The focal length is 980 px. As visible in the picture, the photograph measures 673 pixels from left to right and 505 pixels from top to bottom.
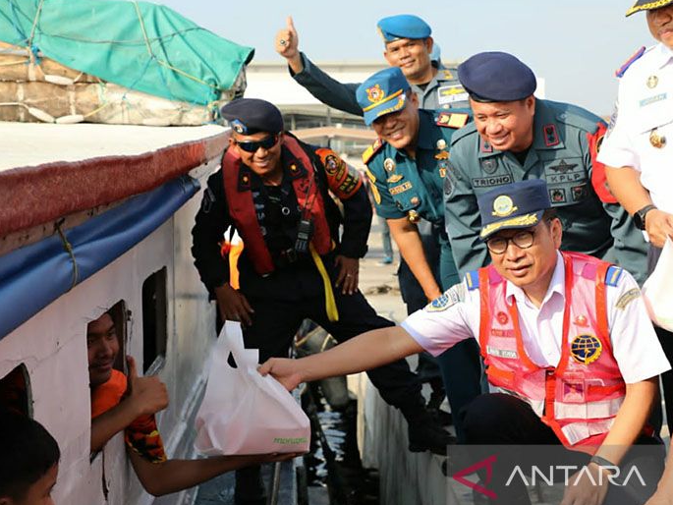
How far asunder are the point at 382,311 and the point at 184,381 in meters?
5.80

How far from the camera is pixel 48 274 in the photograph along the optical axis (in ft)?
7.35

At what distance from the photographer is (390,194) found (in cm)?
469

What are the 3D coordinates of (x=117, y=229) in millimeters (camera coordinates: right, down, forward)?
(-686, -72, 3058)

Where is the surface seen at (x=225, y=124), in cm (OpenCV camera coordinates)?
(-97, -112, 850)

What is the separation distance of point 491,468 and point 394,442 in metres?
2.98

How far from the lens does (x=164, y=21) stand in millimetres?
8891

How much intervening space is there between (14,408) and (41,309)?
0.33 metres

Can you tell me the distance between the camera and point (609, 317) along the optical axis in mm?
3159

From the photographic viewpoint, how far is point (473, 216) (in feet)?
13.5

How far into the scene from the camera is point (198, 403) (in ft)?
18.6

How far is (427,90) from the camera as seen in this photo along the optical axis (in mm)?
5254

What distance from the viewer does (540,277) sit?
3.21 m

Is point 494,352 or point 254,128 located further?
point 254,128

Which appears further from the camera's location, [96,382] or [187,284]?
[187,284]

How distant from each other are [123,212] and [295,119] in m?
25.9

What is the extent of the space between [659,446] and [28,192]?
2234 millimetres

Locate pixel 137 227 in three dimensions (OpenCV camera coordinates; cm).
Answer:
(-67, -8, 326)

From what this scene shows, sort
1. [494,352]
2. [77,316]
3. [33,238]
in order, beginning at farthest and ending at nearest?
[494,352] > [77,316] > [33,238]

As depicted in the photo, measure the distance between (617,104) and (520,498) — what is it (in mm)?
1503

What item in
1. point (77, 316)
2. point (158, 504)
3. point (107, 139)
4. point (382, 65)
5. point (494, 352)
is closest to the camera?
point (77, 316)

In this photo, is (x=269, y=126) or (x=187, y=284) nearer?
(x=269, y=126)

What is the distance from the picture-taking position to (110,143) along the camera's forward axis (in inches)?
170
